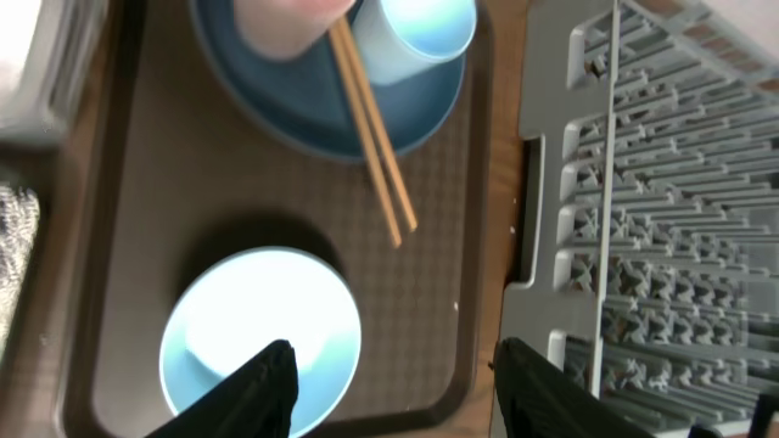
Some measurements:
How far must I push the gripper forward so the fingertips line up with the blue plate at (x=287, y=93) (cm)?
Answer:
About 23.9 cm
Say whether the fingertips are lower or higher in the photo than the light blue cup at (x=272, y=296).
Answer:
Lower
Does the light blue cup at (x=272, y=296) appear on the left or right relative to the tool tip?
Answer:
Left
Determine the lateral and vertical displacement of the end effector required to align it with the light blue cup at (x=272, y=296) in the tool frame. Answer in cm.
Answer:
Left by 8.4 cm and down by 9.9 cm
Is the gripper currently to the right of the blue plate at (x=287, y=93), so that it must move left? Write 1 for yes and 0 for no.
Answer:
1
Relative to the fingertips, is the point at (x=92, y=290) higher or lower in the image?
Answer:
Higher
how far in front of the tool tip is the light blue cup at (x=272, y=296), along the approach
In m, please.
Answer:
About 0.155 m
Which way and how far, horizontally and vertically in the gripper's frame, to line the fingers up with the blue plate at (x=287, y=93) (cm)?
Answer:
Left by 7.9 cm and up by 2.7 cm
